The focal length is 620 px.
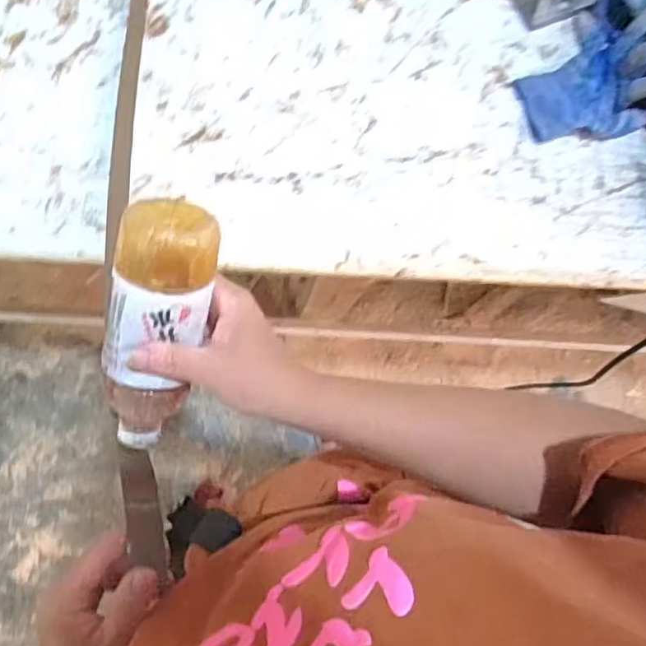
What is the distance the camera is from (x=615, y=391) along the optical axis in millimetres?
1263

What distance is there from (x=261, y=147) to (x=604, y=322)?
34.08 inches

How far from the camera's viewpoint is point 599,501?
0.354m

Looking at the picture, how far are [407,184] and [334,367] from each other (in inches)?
26.77

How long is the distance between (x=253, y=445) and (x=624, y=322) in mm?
728

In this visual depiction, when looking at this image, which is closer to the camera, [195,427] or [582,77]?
[582,77]

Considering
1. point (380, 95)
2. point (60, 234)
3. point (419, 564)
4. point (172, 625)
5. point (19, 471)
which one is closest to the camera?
point (419, 564)

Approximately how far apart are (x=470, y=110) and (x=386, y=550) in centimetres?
50.0

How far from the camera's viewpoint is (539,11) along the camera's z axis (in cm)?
66.2

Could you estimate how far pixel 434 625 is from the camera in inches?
9.57

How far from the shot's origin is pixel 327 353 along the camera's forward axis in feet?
4.150

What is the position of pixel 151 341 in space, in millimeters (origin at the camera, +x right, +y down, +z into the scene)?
(-104, 11, 363)

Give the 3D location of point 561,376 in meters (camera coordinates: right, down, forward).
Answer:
(0.452, 0.099, 1.255)

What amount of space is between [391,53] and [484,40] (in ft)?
0.324

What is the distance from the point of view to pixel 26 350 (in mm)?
1214

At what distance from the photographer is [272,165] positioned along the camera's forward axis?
2.009ft

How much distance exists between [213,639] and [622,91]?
0.613 m

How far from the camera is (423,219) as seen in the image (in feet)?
2.043

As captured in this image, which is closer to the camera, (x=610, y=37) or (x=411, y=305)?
(x=610, y=37)

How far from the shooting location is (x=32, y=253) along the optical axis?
1.868ft

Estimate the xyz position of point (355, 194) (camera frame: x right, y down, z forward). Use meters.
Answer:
(0.031, -0.129, 0.616)

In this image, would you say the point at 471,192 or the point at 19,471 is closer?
the point at 471,192

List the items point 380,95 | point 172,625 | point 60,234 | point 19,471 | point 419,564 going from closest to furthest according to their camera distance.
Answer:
point 419,564, point 172,625, point 60,234, point 380,95, point 19,471
